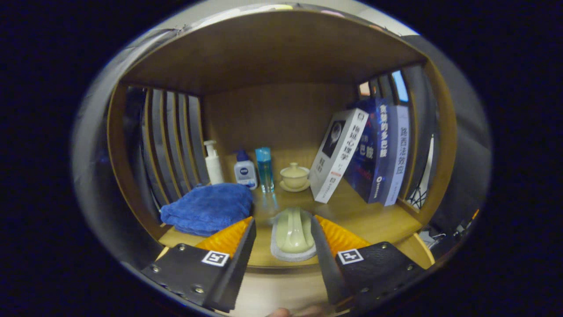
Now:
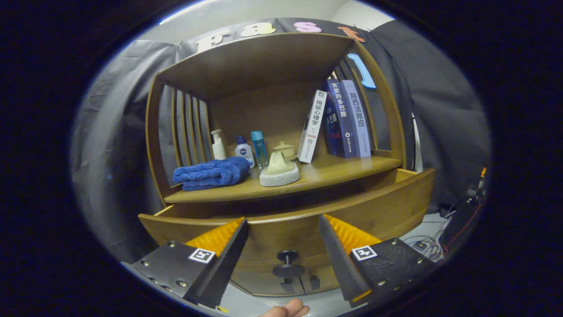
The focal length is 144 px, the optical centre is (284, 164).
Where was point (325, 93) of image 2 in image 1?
[366, 115]
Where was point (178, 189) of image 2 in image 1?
[169, 227]
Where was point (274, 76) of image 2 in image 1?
[295, 72]
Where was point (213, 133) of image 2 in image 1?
[207, 144]
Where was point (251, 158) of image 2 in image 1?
[253, 179]
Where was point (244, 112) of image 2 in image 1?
[248, 115]
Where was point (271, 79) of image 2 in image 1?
[290, 75]
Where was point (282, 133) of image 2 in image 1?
[294, 148]
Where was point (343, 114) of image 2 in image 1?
[383, 154]
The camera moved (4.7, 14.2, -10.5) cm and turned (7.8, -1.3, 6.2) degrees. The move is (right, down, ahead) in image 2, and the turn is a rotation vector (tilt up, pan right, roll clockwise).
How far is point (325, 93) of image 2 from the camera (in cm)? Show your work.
Match in image 1: (366, 115)
Lens distortion: too large to triangulate
Depth by eye: about 37.3 cm
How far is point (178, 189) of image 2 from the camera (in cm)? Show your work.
Match in image 1: (169, 227)
Lens distortion: too large to triangulate
Depth by eye: about 29.5 cm
